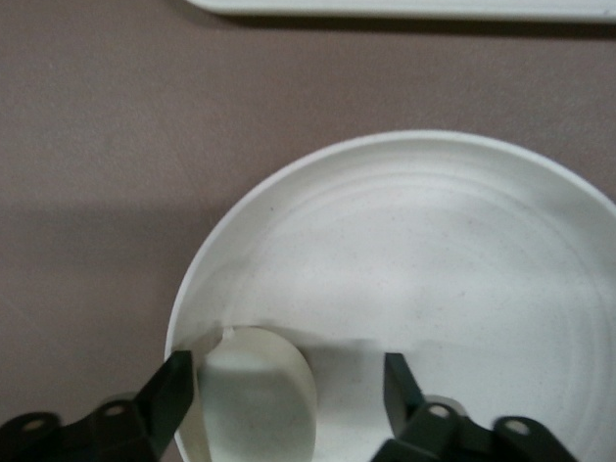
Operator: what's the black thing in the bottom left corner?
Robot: it's one of the gripper's fingers.
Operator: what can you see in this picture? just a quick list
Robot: a plate, a pale rounded object, gripper fingers, part of another white item
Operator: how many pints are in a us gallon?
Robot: eight pints
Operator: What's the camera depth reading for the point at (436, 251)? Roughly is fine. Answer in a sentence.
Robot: Along the camera's viewing axis, the point at (436, 251) is 16cm out.
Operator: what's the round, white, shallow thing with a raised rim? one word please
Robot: plate
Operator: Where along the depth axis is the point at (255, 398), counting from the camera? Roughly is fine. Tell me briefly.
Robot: The point at (255, 398) is at a depth of 14cm.
